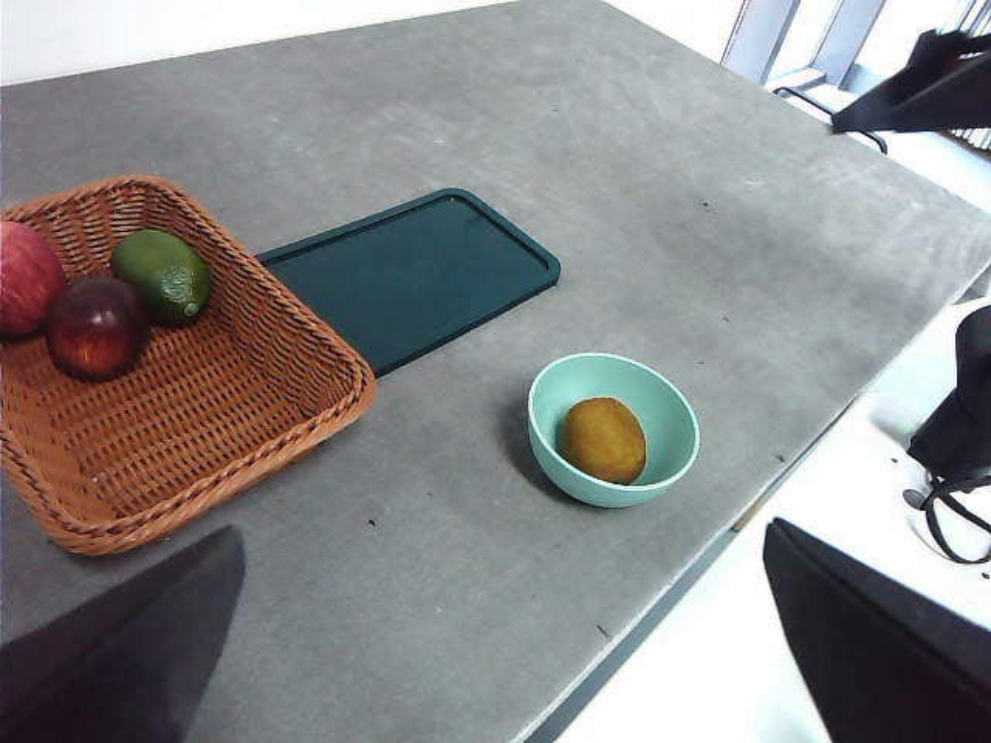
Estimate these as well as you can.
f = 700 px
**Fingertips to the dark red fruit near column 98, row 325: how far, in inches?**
16.3 in

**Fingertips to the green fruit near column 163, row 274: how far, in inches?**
17.4 in

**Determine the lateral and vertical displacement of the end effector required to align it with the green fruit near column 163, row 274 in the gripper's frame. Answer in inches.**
9.3 in left, 1.4 in down

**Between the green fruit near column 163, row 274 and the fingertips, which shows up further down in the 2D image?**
the fingertips

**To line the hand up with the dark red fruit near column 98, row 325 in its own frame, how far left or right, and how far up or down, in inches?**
10.1 in left, 2.2 in down

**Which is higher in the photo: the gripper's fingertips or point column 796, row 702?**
the gripper's fingertips

